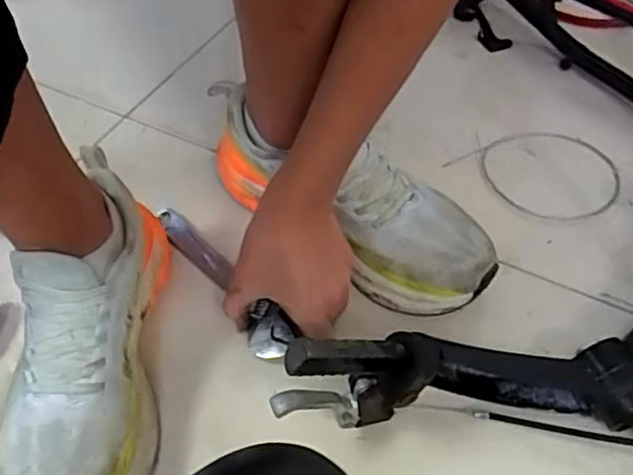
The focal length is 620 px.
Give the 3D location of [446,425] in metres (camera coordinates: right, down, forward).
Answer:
(0.092, 0.133, 0.444)

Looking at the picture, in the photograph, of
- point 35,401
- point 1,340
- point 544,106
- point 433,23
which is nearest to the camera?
point 433,23

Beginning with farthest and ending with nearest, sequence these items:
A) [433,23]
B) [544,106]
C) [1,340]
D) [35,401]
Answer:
1. [544,106]
2. [1,340]
3. [35,401]
4. [433,23]

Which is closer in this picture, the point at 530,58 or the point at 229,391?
the point at 229,391

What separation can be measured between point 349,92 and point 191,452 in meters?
0.278

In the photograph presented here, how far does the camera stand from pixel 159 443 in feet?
1.461

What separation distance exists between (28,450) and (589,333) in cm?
40.3

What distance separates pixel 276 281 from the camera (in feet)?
1.441

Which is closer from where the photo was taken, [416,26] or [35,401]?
[416,26]

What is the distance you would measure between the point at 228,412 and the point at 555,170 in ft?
1.362

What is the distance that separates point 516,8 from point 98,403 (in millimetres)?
600

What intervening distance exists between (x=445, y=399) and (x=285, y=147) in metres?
0.219

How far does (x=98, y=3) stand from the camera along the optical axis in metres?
0.939

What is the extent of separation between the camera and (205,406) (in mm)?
469

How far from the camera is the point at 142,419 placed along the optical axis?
0.430m

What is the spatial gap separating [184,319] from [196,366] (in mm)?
46

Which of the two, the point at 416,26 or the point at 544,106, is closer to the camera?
the point at 416,26

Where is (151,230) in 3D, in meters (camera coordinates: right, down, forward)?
(-0.139, -0.005, 0.514)

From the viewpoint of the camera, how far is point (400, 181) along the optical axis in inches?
19.59

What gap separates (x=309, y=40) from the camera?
1.293ft

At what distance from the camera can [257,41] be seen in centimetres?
41.5

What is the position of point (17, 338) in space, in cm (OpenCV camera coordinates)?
(-25.4, 8.6, 51.5)

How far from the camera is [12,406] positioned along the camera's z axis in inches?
15.87
